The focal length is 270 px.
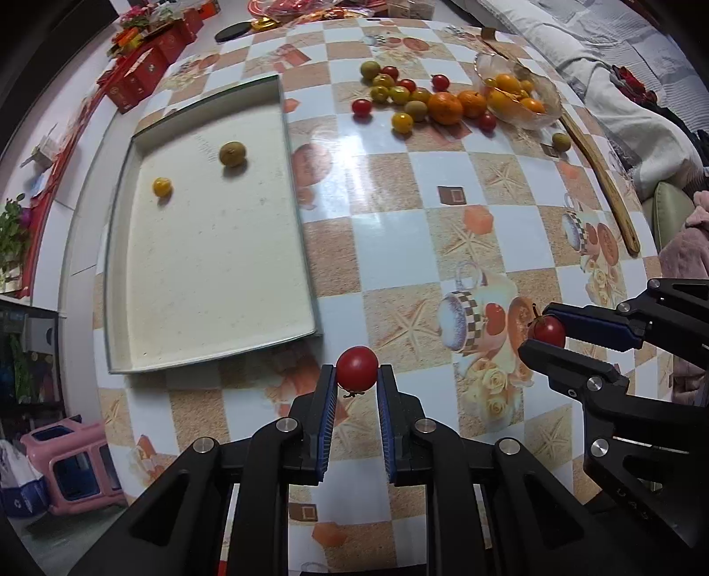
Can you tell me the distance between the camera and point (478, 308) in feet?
0.699

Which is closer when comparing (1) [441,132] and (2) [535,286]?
(2) [535,286]

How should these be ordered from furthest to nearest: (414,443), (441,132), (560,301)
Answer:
(441,132) > (560,301) > (414,443)

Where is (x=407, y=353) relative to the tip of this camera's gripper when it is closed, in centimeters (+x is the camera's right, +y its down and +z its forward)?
(3.9, 0.5, 7.8)

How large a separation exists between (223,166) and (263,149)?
0.153 feet

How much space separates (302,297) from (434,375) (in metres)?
0.122

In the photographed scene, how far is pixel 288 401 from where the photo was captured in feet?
0.670

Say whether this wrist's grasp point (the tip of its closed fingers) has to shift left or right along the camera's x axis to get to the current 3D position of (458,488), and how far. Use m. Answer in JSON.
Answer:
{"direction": "right", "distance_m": 0.026}

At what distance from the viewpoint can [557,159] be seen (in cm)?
24.0

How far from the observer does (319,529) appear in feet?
0.591

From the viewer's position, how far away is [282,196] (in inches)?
9.04

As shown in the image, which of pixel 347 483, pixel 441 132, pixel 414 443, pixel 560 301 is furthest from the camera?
pixel 441 132

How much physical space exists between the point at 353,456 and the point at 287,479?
15.0cm

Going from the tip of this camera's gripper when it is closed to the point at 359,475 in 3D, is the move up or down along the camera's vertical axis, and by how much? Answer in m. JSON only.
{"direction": "down", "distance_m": 0.107}

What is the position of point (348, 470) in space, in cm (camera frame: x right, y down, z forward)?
(-0.8, 13.7, 19.4)

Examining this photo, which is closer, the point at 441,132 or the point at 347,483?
the point at 347,483

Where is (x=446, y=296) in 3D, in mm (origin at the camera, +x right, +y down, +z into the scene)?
(73, -5, 215)

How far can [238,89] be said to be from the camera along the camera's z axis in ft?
0.740

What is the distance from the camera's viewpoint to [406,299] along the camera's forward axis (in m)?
0.215

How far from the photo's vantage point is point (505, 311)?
0.695 ft

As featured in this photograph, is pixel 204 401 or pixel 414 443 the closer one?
pixel 414 443

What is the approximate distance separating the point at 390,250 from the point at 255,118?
225 mm

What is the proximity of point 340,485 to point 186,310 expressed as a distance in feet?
0.666

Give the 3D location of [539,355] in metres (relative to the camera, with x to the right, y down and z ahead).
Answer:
(0.087, 0.025, 0.108)

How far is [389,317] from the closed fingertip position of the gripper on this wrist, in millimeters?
90

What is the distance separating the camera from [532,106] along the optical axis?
0.714 feet

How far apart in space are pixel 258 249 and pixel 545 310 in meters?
0.217
